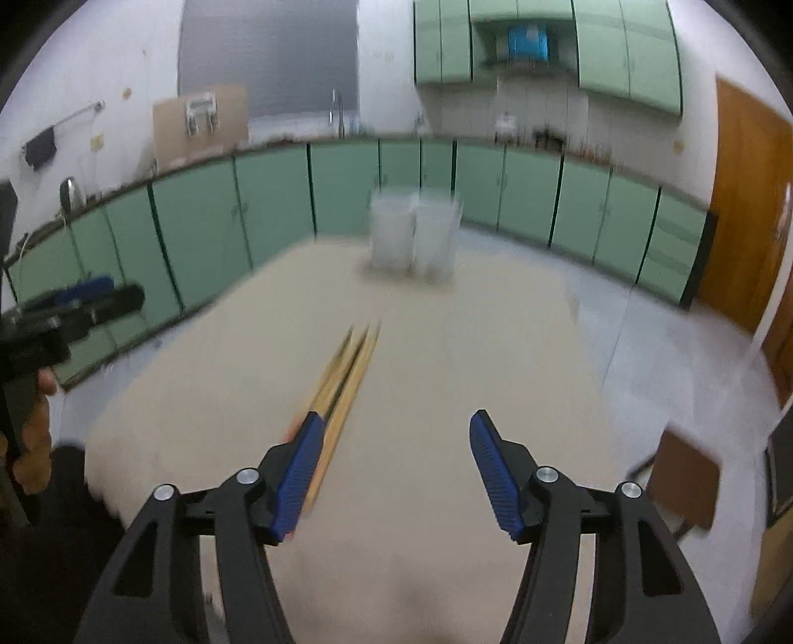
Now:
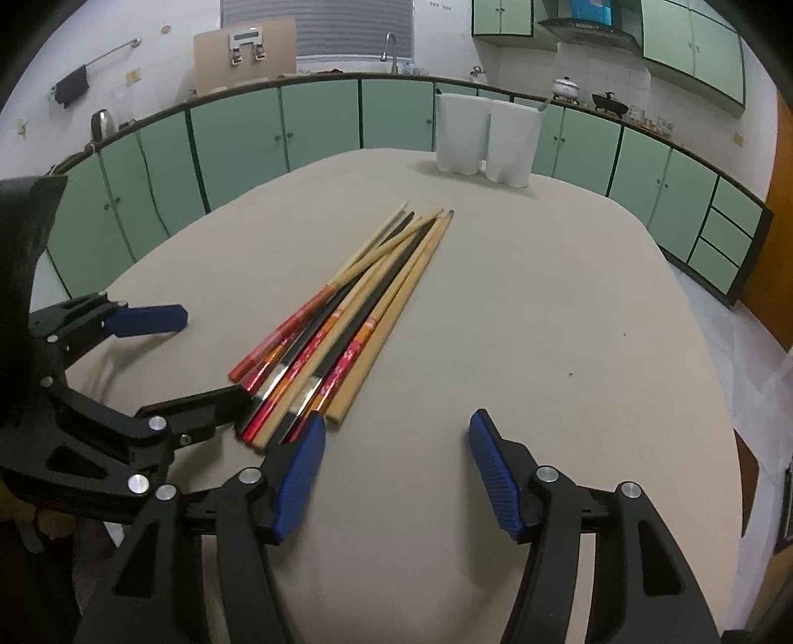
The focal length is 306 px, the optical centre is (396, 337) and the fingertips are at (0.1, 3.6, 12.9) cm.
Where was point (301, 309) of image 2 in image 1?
[273, 432]
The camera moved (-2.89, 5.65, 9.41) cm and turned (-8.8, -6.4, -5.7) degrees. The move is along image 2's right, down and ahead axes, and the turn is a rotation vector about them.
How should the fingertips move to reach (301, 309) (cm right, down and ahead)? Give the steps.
In image 1: (273, 432)
Lens distortion: too large to triangulate
Depth by eye ≈ 17.2 cm
Right of the camera ≈ -5.6 cm
Down from the camera ≈ -1.6 cm
From the fingertips = (right, down, depth) - fingertips = (-5.6, -1.6, 17.2) - (0.1, 3.6, 12.9) = (-5.7, -5.2, 4.3) cm
Between the fingers? no
